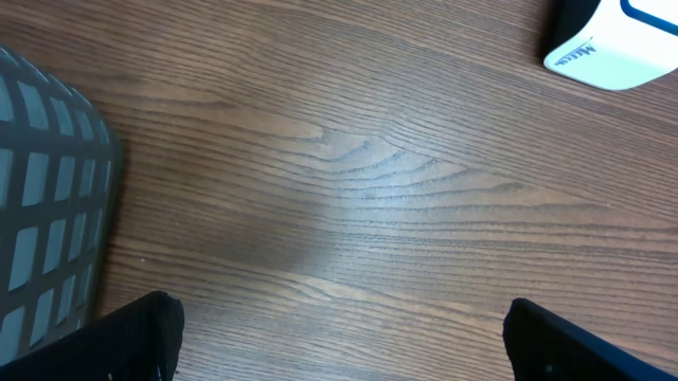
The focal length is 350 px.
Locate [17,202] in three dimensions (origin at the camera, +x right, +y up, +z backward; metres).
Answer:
(-0.130, -0.005, -0.137)

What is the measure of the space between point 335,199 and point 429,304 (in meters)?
0.125

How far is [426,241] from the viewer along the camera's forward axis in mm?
299

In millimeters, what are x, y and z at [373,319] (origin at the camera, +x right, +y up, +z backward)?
(28, -110, -295)

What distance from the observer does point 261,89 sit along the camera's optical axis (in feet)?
0.900

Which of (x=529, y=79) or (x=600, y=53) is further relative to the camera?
(x=529, y=79)

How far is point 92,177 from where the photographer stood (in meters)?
0.199

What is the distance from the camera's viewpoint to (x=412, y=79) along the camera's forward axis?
291 mm

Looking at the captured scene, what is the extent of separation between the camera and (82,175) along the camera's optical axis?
18.5 centimetres

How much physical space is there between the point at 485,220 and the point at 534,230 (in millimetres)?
49

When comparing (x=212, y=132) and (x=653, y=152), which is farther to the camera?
(x=653, y=152)

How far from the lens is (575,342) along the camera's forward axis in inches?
2.73

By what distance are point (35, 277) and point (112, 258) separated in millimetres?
112

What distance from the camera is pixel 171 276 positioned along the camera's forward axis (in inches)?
10.67

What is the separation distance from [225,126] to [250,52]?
0.204ft

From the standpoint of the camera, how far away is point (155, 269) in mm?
269

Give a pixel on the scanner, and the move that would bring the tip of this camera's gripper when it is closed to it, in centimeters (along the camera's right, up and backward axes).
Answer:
(620, 43), offset (20.9, 14.4, -15.8)

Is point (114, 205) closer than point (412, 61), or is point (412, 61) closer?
point (114, 205)

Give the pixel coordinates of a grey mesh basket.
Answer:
[42, 213]
